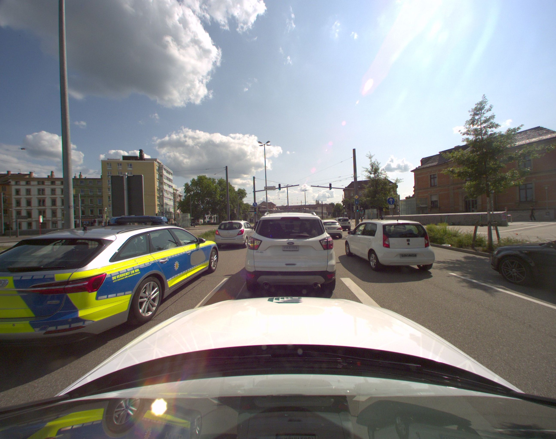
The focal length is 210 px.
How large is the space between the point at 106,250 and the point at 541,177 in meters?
47.4

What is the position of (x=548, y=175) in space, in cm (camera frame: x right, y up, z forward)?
(3677, 579, 2873)

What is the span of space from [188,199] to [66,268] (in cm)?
8461

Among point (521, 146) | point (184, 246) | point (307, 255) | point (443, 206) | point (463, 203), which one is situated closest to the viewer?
point (307, 255)

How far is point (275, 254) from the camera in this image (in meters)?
3.74

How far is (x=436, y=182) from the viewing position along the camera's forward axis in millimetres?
42141

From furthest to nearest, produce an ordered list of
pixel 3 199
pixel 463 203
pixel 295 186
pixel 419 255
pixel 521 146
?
pixel 3 199 → pixel 463 203 → pixel 295 186 → pixel 521 146 → pixel 419 255

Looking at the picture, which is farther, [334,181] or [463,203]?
[463,203]

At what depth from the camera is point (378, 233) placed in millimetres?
5917

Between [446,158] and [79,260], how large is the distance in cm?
1228

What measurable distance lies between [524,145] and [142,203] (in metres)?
14.5

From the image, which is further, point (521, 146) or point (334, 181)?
point (334, 181)

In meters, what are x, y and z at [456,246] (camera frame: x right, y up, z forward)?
(8.01, -1.27, 9.56)

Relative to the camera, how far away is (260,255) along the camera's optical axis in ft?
12.4

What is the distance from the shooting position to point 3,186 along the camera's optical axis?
205 ft

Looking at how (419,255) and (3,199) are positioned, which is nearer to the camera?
(419,255)

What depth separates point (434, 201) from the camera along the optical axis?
4642cm

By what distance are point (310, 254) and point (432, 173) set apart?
163ft

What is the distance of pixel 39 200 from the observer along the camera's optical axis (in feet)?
211

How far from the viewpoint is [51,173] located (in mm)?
69603

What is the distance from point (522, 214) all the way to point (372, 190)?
898 inches

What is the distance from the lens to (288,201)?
76.7 m

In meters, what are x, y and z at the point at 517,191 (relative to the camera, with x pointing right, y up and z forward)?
(35.61, 3.94, 31.51)
